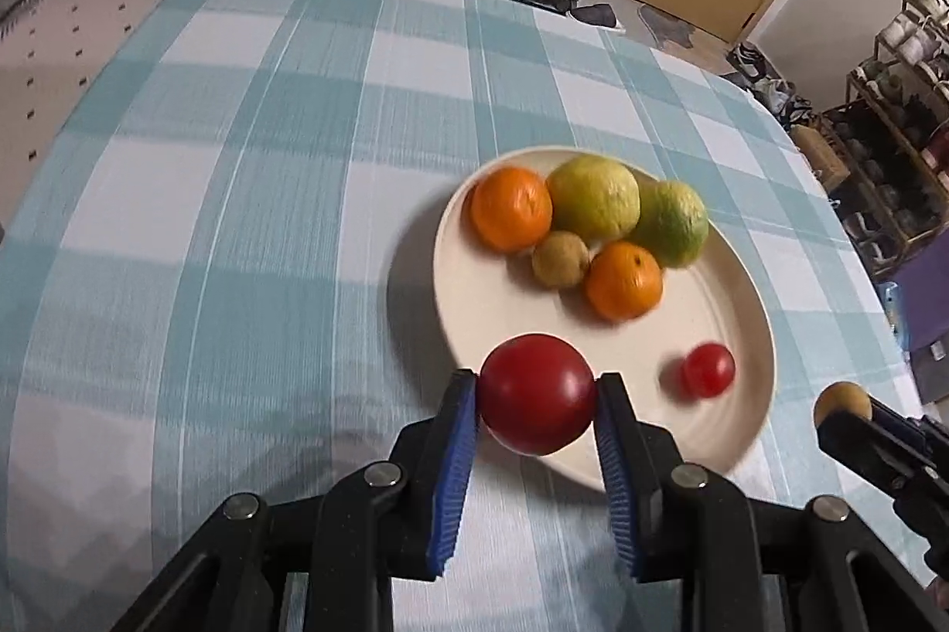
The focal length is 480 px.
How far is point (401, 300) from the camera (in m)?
0.229
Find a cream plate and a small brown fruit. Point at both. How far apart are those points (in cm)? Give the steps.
Cream plate: pixel (735, 319), depth: about 30.1 cm
Small brown fruit: pixel (561, 259), depth: about 25.0 cm
Offset in the image plane: about 12.8 cm
Depth offset = 30.1 - 25.0 = 5.1 cm
Distance = sqrt(offset in the image plane^2 + depth offset^2) = sqrt(12.8^2 + 5.1^2) = 13.8 cm
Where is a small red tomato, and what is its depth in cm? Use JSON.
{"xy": [708, 370], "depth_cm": 24.6}
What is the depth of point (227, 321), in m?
0.183
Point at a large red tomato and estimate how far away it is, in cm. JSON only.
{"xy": [538, 393], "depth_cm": 11.4}
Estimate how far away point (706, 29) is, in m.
2.595
